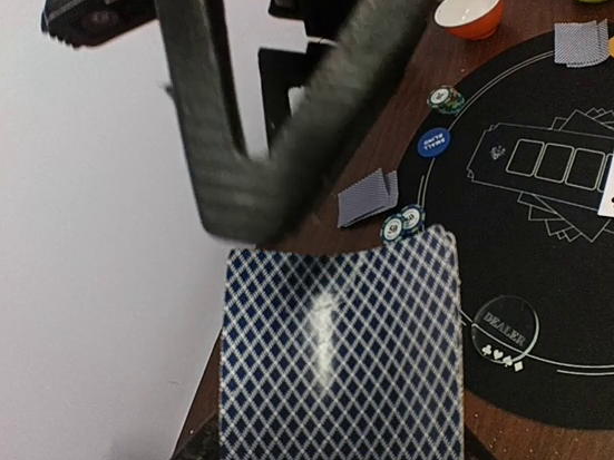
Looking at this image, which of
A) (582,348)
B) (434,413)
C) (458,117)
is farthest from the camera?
(458,117)

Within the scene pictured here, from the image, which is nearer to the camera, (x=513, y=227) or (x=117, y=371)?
(x=513, y=227)

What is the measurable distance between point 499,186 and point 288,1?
1.027 ft

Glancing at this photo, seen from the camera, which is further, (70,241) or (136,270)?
(136,270)

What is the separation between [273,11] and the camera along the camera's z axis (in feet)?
0.483

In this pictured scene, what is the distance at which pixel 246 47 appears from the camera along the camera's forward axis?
0.632 metres

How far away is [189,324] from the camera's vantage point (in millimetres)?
591

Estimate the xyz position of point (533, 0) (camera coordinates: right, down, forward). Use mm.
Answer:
(352, -368, 442)

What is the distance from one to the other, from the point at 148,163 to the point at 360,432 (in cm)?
55.6

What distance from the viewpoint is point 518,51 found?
41.8 centimetres

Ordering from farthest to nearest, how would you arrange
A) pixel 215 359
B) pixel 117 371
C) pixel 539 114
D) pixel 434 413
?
1. pixel 215 359
2. pixel 117 371
3. pixel 539 114
4. pixel 434 413

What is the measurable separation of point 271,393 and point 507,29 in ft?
1.953

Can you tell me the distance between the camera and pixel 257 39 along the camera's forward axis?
25.43 inches

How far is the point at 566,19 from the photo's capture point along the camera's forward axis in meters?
0.380

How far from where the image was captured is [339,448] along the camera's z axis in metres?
0.071

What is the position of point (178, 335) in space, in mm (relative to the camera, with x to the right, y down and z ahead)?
(-213, 173, 579)

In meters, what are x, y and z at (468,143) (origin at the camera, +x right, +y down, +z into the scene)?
(0.194, -0.106, 0.416)

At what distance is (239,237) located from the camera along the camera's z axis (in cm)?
6.5

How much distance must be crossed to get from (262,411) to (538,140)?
0.399 m

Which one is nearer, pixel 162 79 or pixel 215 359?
pixel 162 79

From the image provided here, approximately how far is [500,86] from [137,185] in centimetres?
53.6

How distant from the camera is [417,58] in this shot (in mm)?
581

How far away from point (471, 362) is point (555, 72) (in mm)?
356
